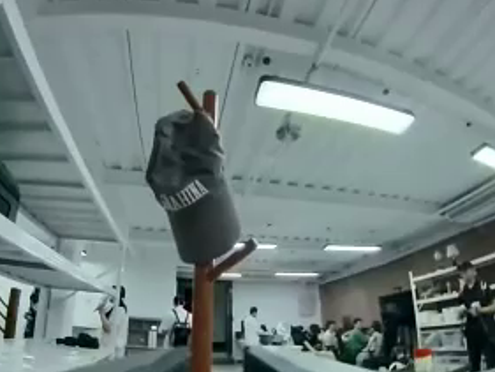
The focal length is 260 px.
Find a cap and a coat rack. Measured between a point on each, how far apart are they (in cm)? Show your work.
Cap: at (187, 182), depth ≈ 37.3 cm
Coat rack: at (206, 274), depth ≈ 39.8 cm
Difference across the image ≈ 13.8 cm
Depth difference = 39.8 - 37.3 = 2.5 cm
Straight-line distance = sqrt(difference across the image^2 + depth difference^2) = sqrt(13.8^2 + 2.5^2) = 14.0 cm
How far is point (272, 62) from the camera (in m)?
1.604
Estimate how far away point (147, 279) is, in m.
5.087
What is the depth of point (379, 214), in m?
3.745
